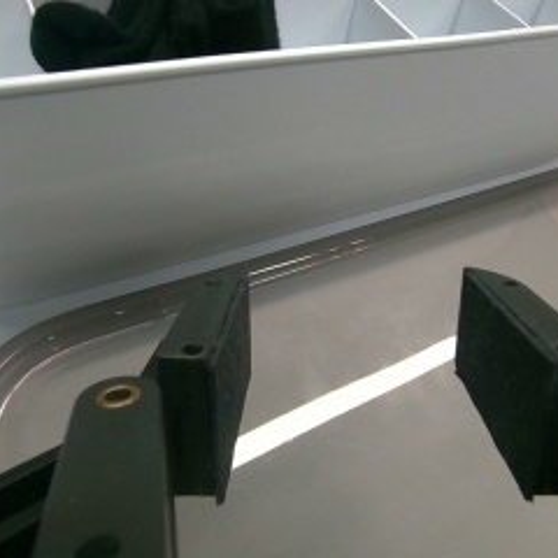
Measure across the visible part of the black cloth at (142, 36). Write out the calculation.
Physical size ≈ 6.2 cm
Edge pixels: (31, 36), (277, 36)
Apparent size = 277 − 31 = 246 px
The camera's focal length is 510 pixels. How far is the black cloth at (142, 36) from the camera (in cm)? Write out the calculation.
Depth = focal length × physical size / apparent size = 510 × 6.2 / 246 = 12.9 cm
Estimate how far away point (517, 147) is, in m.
0.214
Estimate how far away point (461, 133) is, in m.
0.182
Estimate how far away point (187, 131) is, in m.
0.122
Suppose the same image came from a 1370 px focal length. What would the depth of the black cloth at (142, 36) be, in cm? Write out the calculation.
Depth = focal length × physical size / apparent size = 1370 × 6.2 / 246 = 34.5 cm
